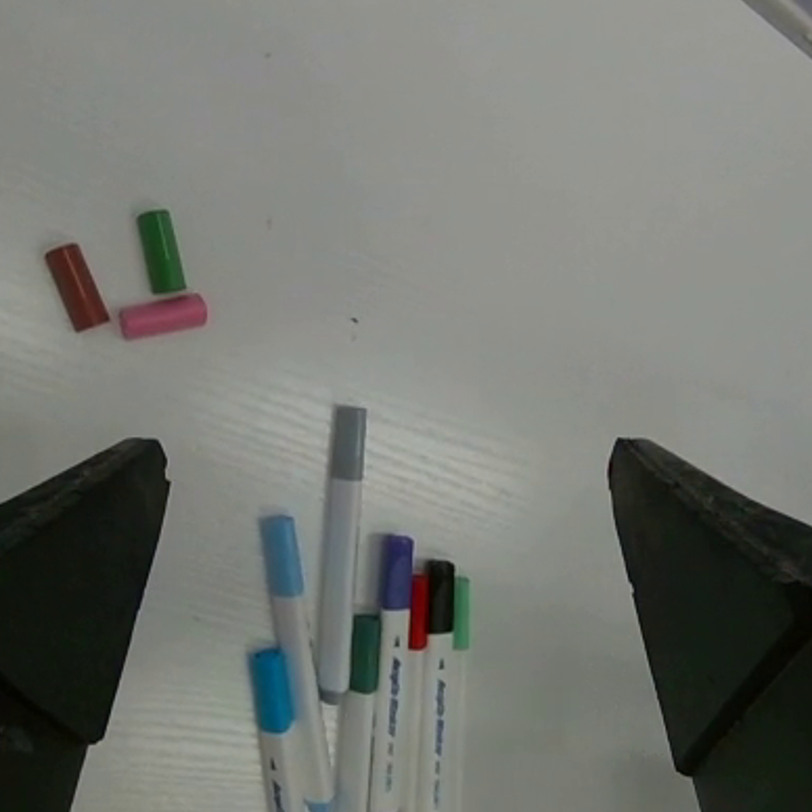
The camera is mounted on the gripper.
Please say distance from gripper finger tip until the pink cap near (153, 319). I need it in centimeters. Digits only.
17.9
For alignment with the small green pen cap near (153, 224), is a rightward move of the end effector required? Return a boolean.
False
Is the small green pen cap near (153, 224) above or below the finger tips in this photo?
Above
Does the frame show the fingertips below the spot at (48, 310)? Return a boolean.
True
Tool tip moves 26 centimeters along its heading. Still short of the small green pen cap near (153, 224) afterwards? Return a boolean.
False
